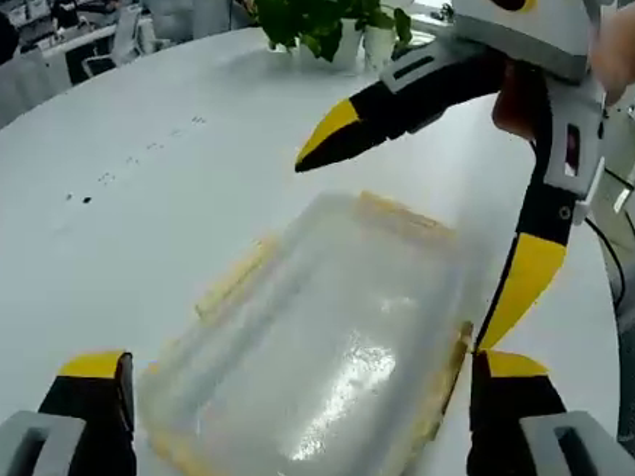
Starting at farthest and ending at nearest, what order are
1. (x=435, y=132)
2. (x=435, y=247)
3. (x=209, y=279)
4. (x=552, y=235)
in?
1. (x=435, y=132)
2. (x=435, y=247)
3. (x=209, y=279)
4. (x=552, y=235)

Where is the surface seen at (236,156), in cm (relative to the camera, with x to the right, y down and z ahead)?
(-9.7, -9.6, 34.8)

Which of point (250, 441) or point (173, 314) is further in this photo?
point (173, 314)

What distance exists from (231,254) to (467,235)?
0.221m

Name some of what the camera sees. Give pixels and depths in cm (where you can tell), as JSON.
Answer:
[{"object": "white table", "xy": [35, 238]}, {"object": "clear container", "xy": [314, 369]}, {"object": "potted plant", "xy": [326, 3], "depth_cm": 46.4}]

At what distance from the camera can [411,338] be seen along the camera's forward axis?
0.670ft

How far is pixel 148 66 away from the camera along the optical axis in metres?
0.661

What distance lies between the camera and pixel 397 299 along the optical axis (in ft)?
0.745

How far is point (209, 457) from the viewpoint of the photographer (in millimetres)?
138

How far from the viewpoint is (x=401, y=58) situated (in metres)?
0.159

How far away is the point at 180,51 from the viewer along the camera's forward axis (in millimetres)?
770

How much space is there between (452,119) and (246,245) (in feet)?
1.435

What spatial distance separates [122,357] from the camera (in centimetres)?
8.6

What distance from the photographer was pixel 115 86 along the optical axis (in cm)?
55.7

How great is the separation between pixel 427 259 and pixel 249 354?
16.6 centimetres

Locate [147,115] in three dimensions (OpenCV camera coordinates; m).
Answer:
(-0.285, -0.199, 0.428)

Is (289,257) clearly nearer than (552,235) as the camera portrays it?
No

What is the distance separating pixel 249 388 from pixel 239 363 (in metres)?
0.019
